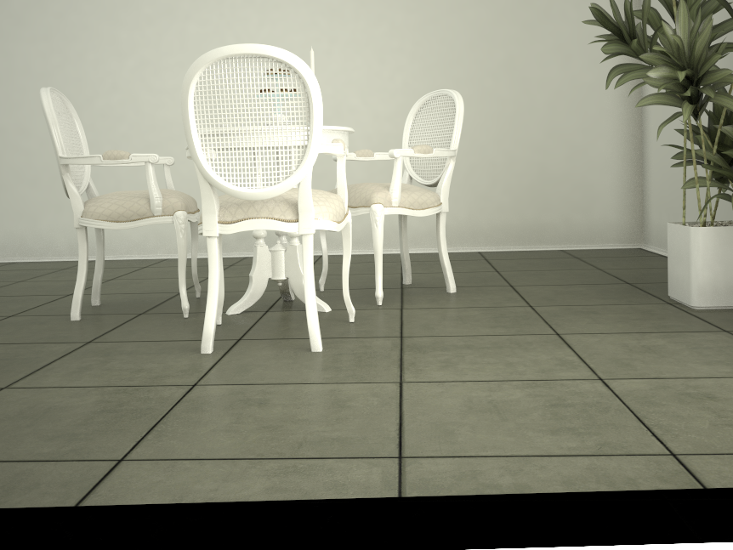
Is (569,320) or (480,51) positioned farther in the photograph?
(480,51)

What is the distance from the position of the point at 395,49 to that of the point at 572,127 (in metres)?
1.47

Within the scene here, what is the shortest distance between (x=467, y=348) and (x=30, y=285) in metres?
3.08

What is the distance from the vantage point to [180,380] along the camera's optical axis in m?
2.35

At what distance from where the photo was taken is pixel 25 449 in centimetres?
180

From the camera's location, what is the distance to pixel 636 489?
1.49m

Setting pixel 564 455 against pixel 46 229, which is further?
pixel 46 229

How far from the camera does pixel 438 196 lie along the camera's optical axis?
377 centimetres

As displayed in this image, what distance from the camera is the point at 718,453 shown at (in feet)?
5.41

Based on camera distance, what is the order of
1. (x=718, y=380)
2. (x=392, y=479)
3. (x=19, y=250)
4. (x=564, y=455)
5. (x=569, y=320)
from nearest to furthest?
(x=392, y=479) < (x=564, y=455) < (x=718, y=380) < (x=569, y=320) < (x=19, y=250)

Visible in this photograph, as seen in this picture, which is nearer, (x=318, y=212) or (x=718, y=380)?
(x=718, y=380)

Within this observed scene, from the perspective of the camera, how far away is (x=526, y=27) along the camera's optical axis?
5528mm

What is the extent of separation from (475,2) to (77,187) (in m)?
3.39

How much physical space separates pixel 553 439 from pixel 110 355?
5.35ft

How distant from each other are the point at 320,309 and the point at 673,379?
5.41 ft

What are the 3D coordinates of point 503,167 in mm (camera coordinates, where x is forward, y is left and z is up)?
(5678, -1050, 816)

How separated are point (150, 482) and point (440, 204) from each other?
7.96 feet

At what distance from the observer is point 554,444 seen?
173cm

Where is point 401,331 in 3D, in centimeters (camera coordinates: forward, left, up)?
(297, -14, -22)

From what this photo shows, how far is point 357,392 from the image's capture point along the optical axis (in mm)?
2172

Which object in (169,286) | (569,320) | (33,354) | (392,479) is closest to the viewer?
(392,479)

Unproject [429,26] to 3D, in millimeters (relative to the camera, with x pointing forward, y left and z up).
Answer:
(5561, -477, 1886)

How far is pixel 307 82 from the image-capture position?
2.46 m
